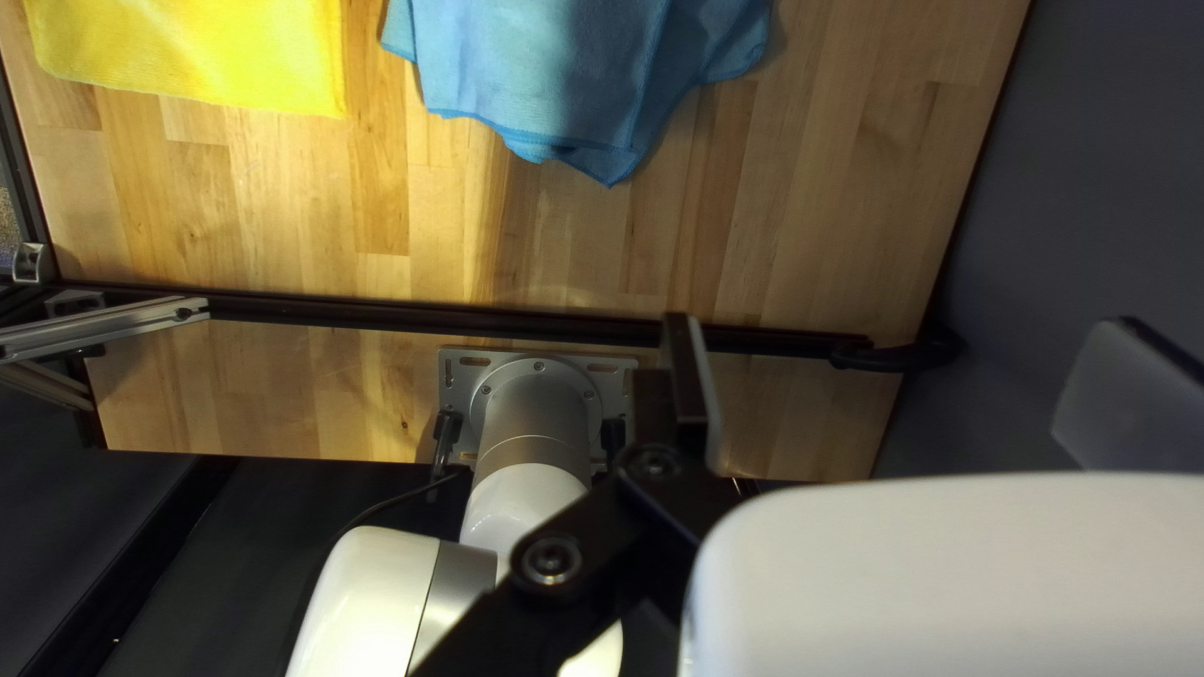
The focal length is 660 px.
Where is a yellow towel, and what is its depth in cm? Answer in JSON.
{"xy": [232, 52], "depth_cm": 48.9}
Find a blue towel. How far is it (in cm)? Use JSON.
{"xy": [570, 71], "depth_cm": 49.1}
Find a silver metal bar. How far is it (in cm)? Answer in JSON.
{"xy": [35, 339], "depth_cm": 47.3}
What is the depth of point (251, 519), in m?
0.960
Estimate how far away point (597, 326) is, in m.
0.595
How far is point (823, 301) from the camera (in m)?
0.616
